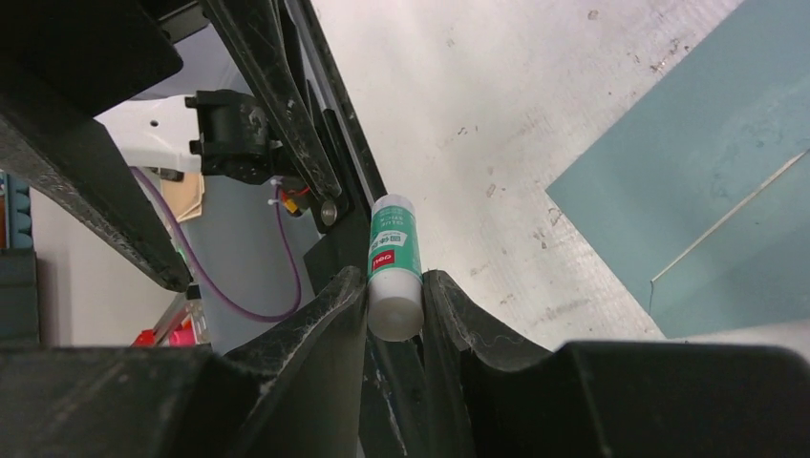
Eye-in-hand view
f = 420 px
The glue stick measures 1.7 cm across.
